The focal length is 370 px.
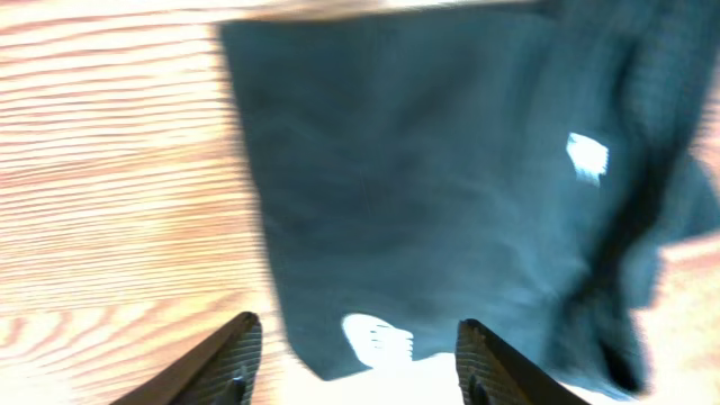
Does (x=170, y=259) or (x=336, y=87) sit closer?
(x=336, y=87)

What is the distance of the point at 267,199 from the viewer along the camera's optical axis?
18.5 cm

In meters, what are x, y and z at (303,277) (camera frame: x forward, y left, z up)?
(0.207, 0.033, -0.042)

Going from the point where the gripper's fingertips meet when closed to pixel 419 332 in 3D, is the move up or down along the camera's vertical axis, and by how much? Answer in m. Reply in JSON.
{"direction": "down", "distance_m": 0.046}

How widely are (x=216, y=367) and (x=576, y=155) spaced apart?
0.175 meters

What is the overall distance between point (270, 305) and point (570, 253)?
173 mm

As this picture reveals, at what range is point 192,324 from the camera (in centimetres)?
22.7

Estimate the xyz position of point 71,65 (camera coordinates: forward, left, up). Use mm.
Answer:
(156, 125, 59)

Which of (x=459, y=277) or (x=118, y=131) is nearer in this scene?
(x=118, y=131)

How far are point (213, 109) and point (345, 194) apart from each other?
0.073 m

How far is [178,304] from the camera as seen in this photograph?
22.0 centimetres

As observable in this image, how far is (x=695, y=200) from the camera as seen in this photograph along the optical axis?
18.1cm

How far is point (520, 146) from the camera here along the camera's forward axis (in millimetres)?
171

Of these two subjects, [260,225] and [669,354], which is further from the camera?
[669,354]

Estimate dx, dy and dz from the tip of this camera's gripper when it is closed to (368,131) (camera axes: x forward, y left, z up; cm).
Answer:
(7.2, -0.4, 6.7)

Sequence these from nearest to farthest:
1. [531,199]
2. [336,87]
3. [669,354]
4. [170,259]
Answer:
[336,87] → [531,199] → [170,259] → [669,354]

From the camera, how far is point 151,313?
0.223 metres

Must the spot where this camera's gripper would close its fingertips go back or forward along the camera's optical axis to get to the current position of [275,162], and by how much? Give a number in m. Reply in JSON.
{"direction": "forward", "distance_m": 0.081}

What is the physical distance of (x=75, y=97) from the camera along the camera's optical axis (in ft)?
0.531

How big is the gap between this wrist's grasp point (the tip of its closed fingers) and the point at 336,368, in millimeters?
165

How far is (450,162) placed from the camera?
0.174 m

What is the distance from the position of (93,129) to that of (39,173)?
0.041 meters

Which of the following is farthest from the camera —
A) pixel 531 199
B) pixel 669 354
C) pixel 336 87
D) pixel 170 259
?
pixel 669 354

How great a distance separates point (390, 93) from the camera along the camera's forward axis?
15.9 cm

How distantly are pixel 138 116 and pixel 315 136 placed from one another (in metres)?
0.081

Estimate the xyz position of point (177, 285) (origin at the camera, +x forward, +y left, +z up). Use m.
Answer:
(0.212, 0.107, -0.048)

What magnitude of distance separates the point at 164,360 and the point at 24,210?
123 millimetres
